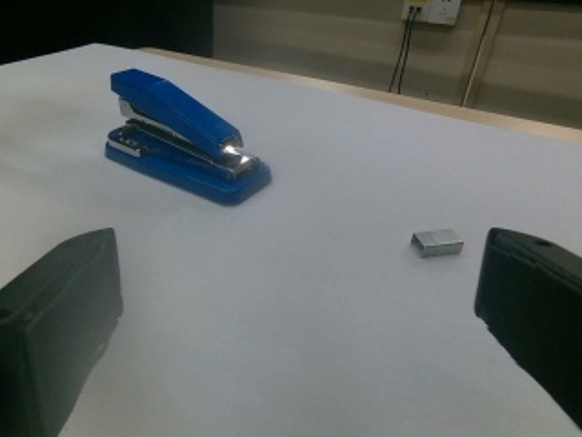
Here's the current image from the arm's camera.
How wide is the blue stapler, for grasping purposes? Round it. Reply in plain English. Around 6 centimeters, I'd say.
